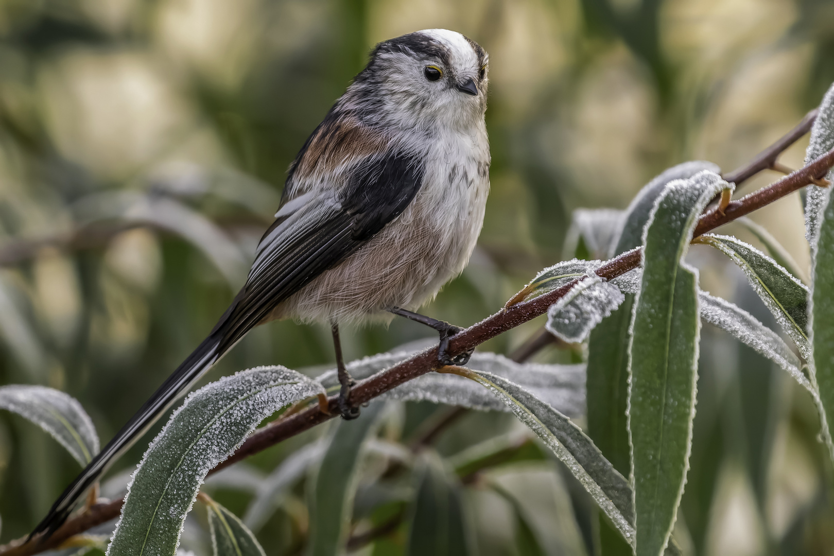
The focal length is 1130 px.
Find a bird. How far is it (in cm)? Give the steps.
Pixel: (359, 221)
Edges: (41, 538), (488, 58)
Size in pixels = sqrt((488 - 41)**2 + (538 - 58)**2) = 656 px
True size ~ 13.8 cm
Depth = focal length * true size / size in pixels = 1130 * 13.8 / 656 = 23.8 cm
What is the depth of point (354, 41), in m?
0.339
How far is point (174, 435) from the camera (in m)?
0.182
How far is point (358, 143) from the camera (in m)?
0.246
